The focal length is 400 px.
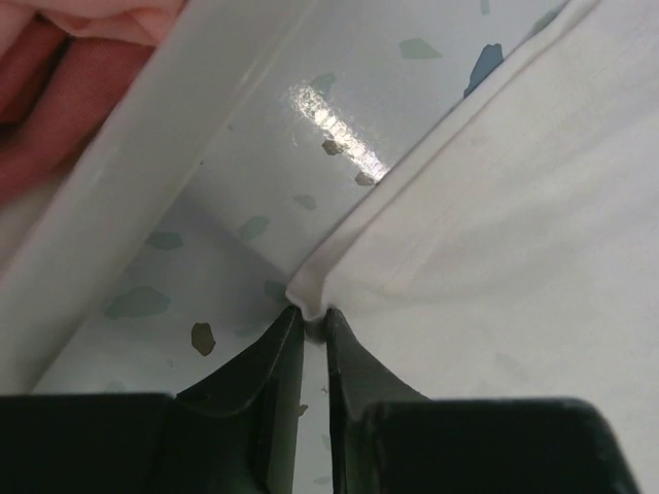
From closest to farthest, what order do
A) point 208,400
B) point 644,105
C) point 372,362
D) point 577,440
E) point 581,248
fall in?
point 577,440
point 208,400
point 372,362
point 644,105
point 581,248

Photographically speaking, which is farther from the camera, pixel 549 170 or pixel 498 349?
pixel 498 349

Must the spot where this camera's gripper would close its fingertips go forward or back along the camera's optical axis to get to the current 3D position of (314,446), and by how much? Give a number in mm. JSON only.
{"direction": "forward", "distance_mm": 29}

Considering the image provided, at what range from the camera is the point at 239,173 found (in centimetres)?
13.0

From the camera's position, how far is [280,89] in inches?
4.90

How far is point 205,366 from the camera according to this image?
5.90 inches

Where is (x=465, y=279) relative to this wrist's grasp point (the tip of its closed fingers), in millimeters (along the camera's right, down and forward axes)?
(61, -12, 16)

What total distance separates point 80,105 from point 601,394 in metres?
0.264

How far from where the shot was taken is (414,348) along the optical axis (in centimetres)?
17.2

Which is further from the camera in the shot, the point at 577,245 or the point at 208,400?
the point at 577,245

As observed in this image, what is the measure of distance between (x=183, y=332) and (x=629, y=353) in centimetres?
22.3

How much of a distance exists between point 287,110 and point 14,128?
0.070 metres

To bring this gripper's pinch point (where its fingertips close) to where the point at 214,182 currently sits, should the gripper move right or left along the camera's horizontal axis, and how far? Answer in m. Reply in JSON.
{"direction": "left", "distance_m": 0.031}

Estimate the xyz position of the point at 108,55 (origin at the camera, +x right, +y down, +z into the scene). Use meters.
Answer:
(-0.048, -0.041, 0.083)

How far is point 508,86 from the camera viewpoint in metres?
0.144

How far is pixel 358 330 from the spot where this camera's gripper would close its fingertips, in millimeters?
23

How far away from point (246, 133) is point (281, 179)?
18 millimetres

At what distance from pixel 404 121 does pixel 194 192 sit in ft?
0.244

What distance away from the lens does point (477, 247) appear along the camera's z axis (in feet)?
0.526

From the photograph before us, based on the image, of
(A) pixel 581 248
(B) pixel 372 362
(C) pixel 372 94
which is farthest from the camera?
(A) pixel 581 248

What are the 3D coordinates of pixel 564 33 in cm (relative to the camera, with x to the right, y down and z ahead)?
(8.2, -7.8, 14.2)

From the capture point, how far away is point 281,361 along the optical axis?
3.68 inches

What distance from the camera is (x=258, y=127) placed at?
127mm

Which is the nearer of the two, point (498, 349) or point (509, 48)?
point (509, 48)

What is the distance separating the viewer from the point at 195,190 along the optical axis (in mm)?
128

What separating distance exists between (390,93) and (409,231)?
50 millimetres

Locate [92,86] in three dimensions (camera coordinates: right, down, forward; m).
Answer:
(-0.052, -0.035, 0.085)
